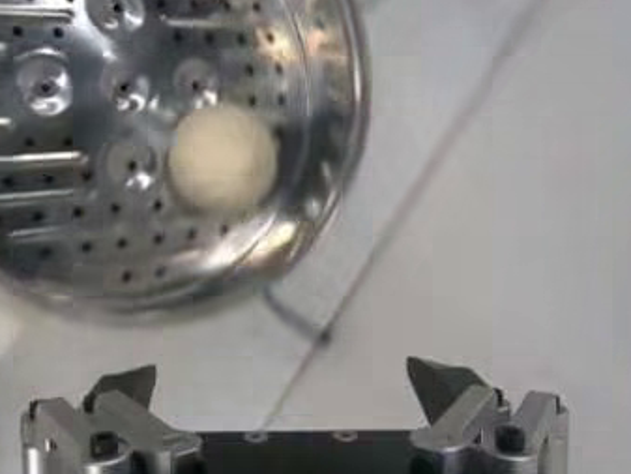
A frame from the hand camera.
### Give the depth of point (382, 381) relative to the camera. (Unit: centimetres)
Depth: 68.1 centimetres.

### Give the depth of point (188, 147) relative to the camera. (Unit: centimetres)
Depth: 39.4 centimetres.

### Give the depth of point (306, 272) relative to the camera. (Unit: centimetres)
Depth: 63.7 centimetres.

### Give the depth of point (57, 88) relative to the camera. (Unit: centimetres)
Depth: 37.7 centimetres.

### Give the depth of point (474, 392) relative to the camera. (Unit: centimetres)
Depth: 18.7 centimetres.

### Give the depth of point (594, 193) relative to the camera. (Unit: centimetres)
Depth: 52.0 centimetres.

